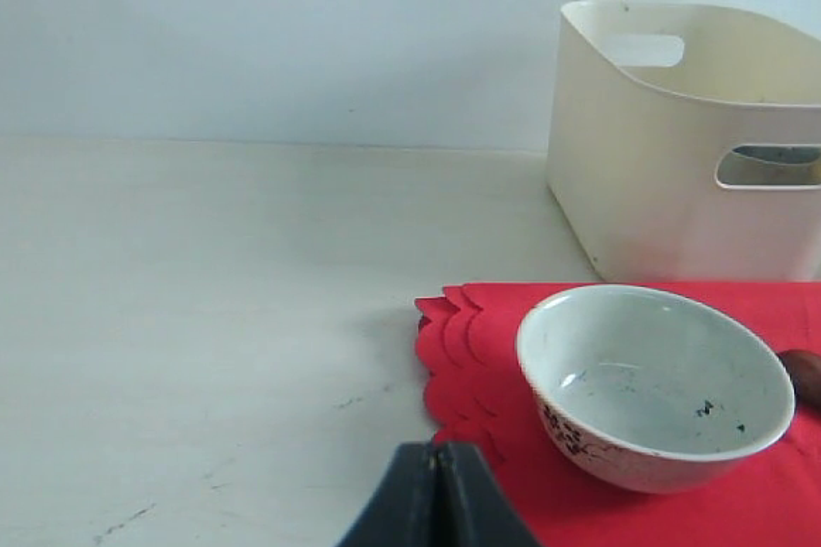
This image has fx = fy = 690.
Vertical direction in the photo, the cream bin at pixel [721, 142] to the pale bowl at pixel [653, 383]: down.
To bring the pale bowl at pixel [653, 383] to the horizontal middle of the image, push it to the left.
